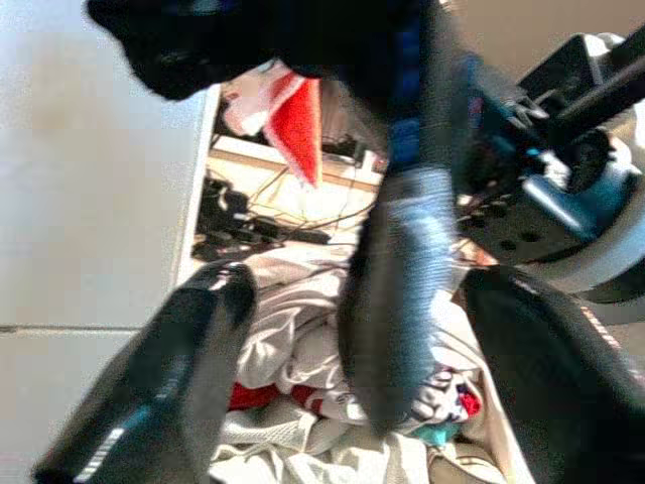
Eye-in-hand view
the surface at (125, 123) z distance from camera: 10.4in
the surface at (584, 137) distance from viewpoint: 4.5in
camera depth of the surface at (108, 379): 2.5in
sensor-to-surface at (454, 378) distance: 13.9in
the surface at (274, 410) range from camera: 12.7in
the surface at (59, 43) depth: 9.3in
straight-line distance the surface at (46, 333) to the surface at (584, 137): 12.5in
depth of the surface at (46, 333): 10.7in
